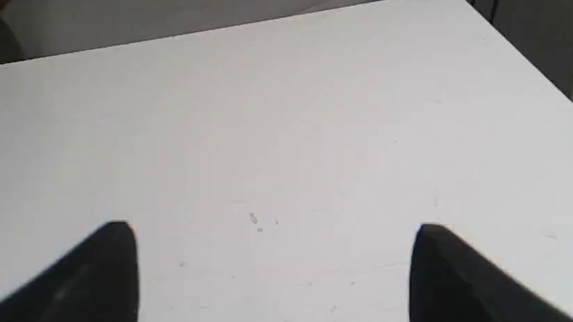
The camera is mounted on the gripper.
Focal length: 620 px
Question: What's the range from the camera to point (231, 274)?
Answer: Estimated at 36.7 centimetres.

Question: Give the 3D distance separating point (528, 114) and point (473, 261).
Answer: Close to 42.3 centimetres.

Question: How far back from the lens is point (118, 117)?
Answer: Roughly 53.2 centimetres from the viewpoint.

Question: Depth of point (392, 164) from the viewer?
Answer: Its depth is about 44.6 centimetres.

